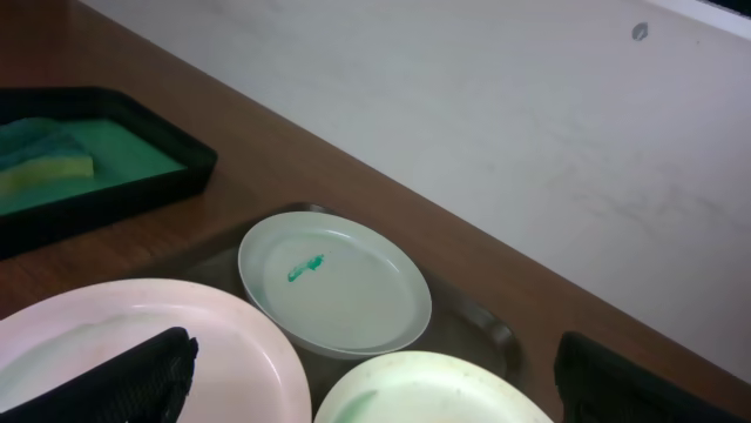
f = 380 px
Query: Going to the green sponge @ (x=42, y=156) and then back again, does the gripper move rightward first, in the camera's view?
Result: No.
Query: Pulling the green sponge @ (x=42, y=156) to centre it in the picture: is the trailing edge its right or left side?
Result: Left.
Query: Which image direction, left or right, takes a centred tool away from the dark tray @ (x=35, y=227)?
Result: Right.
